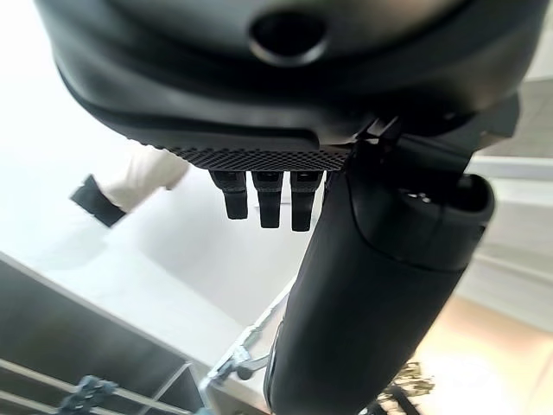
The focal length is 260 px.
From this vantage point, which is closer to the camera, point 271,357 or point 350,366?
point 350,366

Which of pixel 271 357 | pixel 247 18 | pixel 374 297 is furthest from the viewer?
pixel 271 357

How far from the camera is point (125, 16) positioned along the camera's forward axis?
4.3cm

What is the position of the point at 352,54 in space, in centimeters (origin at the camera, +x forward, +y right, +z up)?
(4.9, 1.2, 3.1)

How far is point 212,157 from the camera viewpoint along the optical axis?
0.08 meters

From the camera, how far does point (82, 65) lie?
5.0 cm

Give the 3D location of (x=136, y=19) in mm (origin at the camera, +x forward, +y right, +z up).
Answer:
(43, -25, 33)

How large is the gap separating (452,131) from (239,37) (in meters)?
0.05

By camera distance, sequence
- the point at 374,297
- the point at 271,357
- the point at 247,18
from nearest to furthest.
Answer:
the point at 247,18
the point at 374,297
the point at 271,357

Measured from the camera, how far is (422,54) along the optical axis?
4.7cm

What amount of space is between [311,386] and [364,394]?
1.6 cm

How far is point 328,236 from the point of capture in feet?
0.22

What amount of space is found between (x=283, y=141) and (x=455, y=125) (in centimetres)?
3.8

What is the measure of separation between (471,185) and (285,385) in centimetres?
8.3

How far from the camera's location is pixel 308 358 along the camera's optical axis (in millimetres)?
77

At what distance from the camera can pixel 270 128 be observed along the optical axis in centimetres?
6.1

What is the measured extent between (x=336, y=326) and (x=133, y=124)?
0.07 m

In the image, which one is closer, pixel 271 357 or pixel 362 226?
pixel 362 226

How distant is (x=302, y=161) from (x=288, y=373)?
0.07 meters

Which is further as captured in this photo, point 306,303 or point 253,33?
point 306,303

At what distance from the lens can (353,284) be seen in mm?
66

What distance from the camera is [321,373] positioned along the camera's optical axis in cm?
7.7

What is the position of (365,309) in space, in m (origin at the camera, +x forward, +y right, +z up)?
(0.067, 0.020, -0.023)
